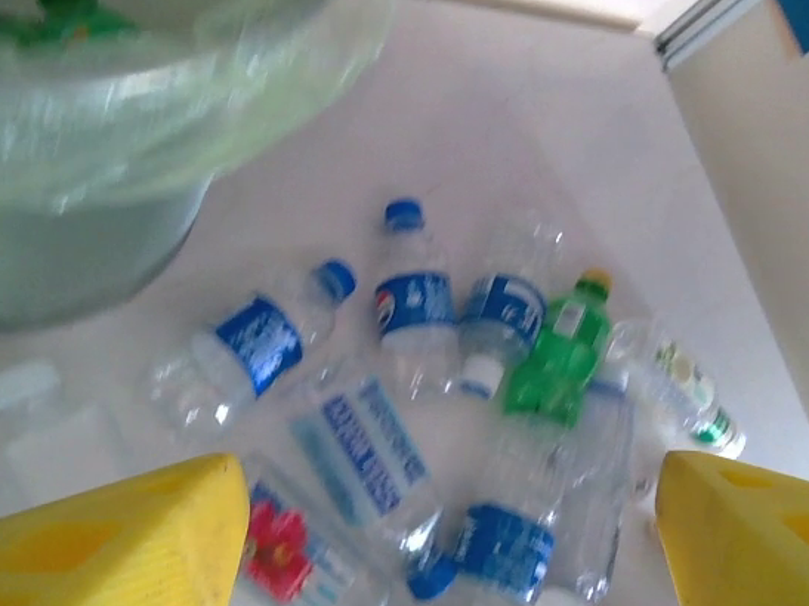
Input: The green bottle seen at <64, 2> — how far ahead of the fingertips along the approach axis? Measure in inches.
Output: 11.9 inches.
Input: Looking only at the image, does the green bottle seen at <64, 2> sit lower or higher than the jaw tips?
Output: Higher.
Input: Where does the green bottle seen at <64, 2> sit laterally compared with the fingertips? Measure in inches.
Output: Left: 8.9 inches.
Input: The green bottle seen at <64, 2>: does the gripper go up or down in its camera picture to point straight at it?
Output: Up.
